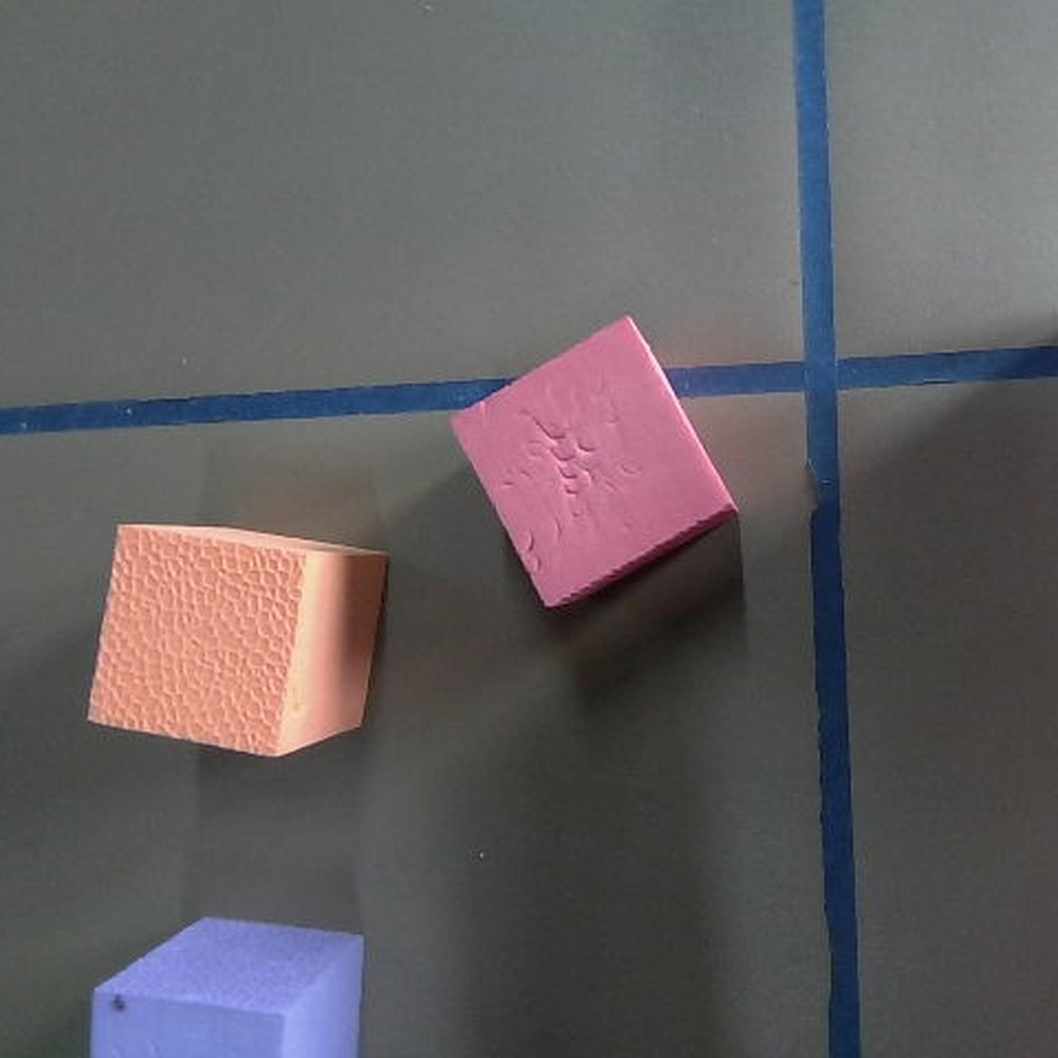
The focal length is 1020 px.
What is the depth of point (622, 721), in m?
0.342
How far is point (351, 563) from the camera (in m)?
0.325
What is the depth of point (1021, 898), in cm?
32.5
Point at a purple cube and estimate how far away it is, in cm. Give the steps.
Pixel: (232, 990)
Endpoints: (98, 988), (360, 988)
Size in the image = 360 − 98 = 262 px
Physical size ≈ 8.1 cm
Distance from the camera = focal length × physical size ÷ size in the image = 1020 × 8.1 ÷ 262 = 31.5 cm
